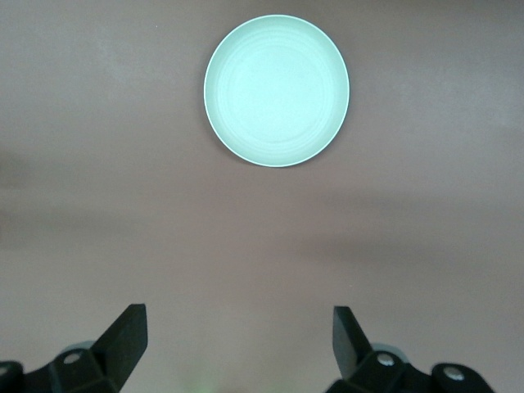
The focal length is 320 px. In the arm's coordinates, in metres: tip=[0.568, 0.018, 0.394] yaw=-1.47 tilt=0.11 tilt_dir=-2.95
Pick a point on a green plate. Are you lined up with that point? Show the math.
Green plate: pixel (277, 81)
Where the gripper would land: (253, 182)
Gap right in the image ~ 0.041 m
Gap up in the image ~ 0.164 m
Image right, in the arm's axes = (cos(yaw), sin(yaw)) = (cos(-1.47), sin(-1.47)) = (0.101, -0.995)
Image up, in the arm's axes = (-sin(yaw), cos(yaw)) = (0.995, 0.101)
Move = gap right * image right + gap up * image up = 0.041 * (0.101, -0.995) + 0.164 * (0.995, 0.101) = (0.167, -0.024) m
Target = tip + move = (0.568, 0.018) + (0.167, -0.024) = (0.735, -0.006) m
Distance to move = sqrt(0.167**2 + (-0.024)**2) = 0.169 m
Lined up (within 0.02 m)? 0.169 >= 0.02, so no
